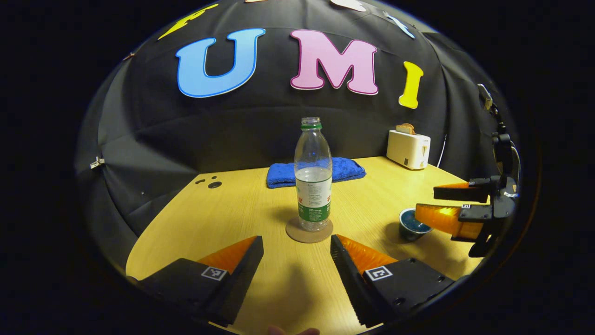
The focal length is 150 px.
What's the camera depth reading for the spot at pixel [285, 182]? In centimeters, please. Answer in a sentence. In this image, the depth of the spot at pixel [285, 182] is roughly 47.9 centimetres.
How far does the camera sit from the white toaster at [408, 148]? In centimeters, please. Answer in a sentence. The photo places the white toaster at [408, 148] at a depth of 52.6 centimetres.
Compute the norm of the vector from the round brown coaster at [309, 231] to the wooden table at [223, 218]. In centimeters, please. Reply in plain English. Straight-line distance, the round brown coaster at [309, 231] to the wooden table at [223, 218]: 20.6 centimetres.
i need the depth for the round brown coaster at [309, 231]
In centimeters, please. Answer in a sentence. From the lens, the round brown coaster at [309, 231] is about 27.3 centimetres away.
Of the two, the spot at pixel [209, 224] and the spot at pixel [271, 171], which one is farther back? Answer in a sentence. Between the spot at pixel [209, 224] and the spot at pixel [271, 171], the one lying at greater depth is the spot at pixel [271, 171].
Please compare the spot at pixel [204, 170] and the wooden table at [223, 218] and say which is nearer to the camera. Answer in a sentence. Looking at the spot at pixel [204, 170] and the wooden table at [223, 218], the camera sits closer to the wooden table at [223, 218].
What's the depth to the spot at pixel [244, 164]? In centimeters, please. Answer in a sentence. The spot at pixel [244, 164] appears at a camera distance of 56.0 centimetres.
